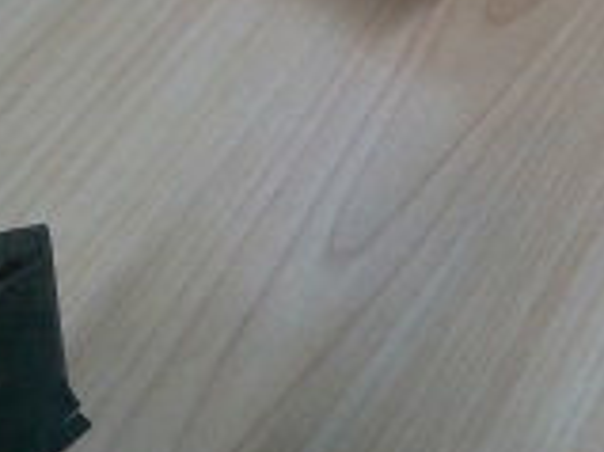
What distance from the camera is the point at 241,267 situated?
5.45 inches

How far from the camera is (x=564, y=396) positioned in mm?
119

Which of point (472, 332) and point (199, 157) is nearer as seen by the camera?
point (472, 332)

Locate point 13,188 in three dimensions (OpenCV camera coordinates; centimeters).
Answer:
(-5.1, -0.7, 15.4)

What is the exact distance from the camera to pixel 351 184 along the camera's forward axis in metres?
0.144

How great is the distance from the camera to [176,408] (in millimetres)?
127

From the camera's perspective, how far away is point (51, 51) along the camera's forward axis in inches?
6.72

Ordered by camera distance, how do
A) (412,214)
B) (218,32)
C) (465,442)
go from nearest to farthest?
(465,442) < (412,214) < (218,32)

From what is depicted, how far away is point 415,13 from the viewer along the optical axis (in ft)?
0.531

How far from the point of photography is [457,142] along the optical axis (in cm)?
14.5

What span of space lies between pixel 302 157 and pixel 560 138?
0.046 meters

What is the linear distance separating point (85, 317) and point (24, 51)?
0.208 ft

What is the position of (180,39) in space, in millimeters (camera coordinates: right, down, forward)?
(-24, -37, 167)

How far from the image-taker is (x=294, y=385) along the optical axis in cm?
12.6

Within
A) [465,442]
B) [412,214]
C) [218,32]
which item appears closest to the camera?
[465,442]

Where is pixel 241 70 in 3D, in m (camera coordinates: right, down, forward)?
(-0.011, -0.030, 0.161)

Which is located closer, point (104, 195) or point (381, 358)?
point (381, 358)

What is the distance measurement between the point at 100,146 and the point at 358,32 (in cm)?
5.4

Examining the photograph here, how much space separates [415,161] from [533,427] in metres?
0.051

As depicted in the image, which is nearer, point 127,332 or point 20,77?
point 127,332

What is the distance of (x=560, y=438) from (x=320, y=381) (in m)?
0.036

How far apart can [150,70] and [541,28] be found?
3.00 inches

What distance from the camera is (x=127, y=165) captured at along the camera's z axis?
15.3 cm
